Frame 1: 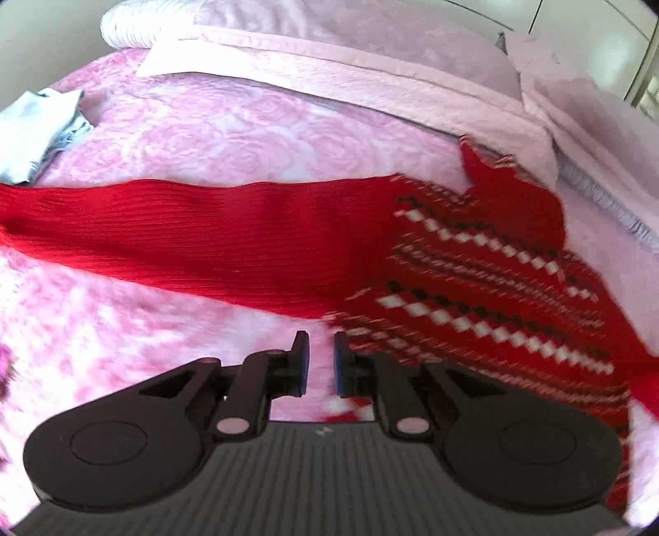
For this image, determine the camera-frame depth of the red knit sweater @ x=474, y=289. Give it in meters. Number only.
0.262

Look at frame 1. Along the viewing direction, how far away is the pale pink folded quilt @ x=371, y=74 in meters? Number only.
0.385

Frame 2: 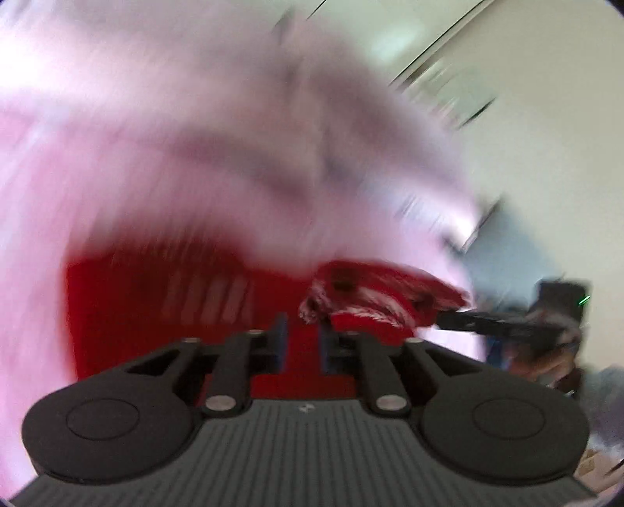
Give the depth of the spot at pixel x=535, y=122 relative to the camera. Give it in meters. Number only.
1.112

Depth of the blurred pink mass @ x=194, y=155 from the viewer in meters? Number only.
0.304

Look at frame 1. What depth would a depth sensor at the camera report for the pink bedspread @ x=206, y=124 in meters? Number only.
0.364

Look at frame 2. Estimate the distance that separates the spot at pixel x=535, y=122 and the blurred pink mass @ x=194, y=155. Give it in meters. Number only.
1.739

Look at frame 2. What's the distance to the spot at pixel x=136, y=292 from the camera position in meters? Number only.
0.190

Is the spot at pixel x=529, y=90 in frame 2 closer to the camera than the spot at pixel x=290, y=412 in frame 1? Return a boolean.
false

